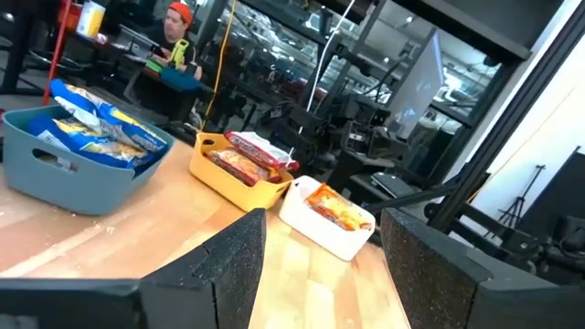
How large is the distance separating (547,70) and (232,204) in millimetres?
740

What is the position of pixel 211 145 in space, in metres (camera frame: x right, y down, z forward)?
(-0.178, -0.047, 0.632)

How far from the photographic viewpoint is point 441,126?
3718 millimetres

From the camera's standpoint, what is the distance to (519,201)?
3.232m

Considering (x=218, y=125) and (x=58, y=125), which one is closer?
(x=58, y=125)

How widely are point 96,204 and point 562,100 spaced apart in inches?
161.00

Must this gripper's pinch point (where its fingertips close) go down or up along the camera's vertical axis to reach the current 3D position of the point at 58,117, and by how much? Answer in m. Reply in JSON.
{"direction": "up", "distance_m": 0.088}

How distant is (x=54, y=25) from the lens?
1996 mm

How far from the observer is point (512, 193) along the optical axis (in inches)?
128.62

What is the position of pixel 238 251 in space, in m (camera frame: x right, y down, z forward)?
(-0.014, 0.021, 0.073)

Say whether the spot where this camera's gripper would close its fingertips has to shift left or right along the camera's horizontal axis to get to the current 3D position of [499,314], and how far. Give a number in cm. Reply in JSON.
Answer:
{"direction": "right", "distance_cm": 2.6}

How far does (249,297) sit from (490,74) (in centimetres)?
431.0

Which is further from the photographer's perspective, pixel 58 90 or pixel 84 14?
pixel 84 14

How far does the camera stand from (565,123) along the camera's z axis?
302.5 cm

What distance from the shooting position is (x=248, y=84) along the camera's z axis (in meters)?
3.377

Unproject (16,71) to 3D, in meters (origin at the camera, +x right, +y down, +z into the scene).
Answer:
(-2.361, -0.814, 2.489)

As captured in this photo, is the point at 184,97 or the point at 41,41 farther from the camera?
the point at 41,41

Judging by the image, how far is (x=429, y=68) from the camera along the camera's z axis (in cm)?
124.2

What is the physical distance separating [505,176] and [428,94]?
2597 millimetres

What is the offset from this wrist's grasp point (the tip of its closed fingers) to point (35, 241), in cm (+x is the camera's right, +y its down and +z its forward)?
(-27.6, 5.7, 19.0)

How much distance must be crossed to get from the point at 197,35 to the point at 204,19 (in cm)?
17.4

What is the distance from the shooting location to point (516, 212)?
3.239 meters

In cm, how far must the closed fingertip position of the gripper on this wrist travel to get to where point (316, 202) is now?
54.3

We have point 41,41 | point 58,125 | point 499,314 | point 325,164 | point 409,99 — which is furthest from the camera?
point 41,41

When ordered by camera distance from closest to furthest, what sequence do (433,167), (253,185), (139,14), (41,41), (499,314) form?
(499,314)
(253,185)
(139,14)
(41,41)
(433,167)

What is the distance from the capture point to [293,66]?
3.369 metres

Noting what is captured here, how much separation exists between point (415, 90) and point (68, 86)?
1.211 m
